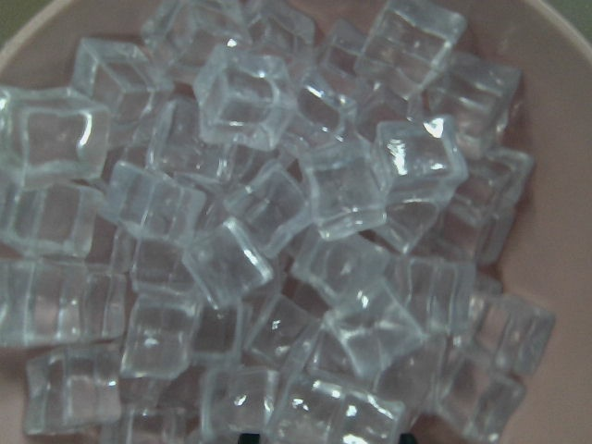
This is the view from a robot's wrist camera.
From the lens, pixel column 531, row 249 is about 16.7 centimeters away.
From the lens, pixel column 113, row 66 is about 14.2 centimeters away.
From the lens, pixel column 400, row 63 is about 15.4 centimeters away.
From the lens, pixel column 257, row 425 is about 15.0 centimeters away.
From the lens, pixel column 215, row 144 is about 14.9 centimeters away.
